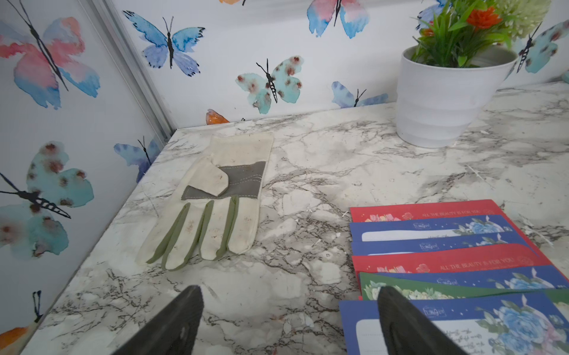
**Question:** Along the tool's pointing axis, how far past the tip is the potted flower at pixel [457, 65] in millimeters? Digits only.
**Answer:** 215

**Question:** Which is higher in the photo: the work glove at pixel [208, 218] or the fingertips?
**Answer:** the work glove at pixel [208, 218]

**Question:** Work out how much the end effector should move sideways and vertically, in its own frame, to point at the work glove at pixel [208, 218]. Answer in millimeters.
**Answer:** 99 to the left, then 66 down

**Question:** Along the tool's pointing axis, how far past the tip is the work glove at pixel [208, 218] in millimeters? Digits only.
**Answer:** 143

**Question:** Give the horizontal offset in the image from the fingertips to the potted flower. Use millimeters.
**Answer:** 209 to the right

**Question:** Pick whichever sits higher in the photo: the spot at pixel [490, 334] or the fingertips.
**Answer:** the fingertips

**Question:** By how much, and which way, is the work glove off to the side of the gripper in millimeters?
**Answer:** 99 to the left

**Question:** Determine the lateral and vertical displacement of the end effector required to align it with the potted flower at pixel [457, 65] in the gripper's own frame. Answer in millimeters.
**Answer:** 209 to the right, then 96 up

